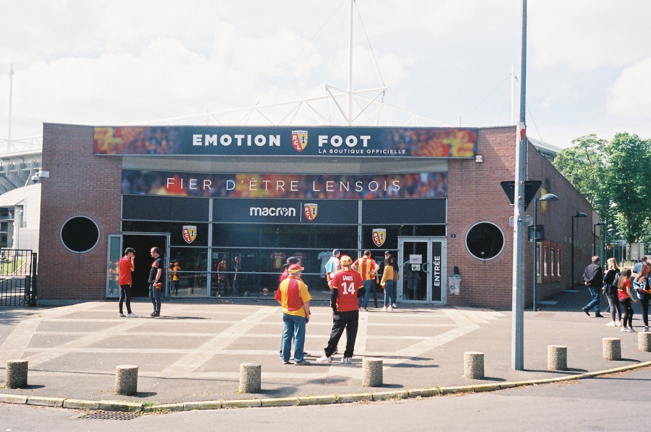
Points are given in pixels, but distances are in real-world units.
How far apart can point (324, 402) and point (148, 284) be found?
15.9 metres

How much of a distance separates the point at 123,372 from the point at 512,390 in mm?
5488

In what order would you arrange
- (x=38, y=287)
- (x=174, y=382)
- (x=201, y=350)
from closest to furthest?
(x=174, y=382)
(x=201, y=350)
(x=38, y=287)

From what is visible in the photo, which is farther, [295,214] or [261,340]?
[295,214]

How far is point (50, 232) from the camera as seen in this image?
71.6ft

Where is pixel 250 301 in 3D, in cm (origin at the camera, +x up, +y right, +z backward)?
(-304, -269, -2256)

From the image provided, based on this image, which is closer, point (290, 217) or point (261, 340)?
point (261, 340)

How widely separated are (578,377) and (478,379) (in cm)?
174

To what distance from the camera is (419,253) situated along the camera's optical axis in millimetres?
22872

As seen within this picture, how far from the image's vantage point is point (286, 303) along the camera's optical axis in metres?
10.6

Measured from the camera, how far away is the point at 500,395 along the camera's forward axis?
8.94 metres

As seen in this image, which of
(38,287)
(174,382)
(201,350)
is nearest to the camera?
(174,382)

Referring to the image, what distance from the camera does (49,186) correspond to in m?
21.9

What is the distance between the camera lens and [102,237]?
22.2 m

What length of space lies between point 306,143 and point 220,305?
6311mm

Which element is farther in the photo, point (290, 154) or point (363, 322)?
point (290, 154)

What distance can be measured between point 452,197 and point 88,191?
12.8m

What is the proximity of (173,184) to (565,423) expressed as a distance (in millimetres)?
18140

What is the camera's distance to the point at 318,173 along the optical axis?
23.5 metres

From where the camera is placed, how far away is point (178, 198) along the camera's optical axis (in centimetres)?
2314

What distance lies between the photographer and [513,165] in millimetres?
21716

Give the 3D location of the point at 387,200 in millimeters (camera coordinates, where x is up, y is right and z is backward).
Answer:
(561, 2237, -23271)

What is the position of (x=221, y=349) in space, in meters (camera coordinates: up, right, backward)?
(-2.60, -2.02, -12.24)
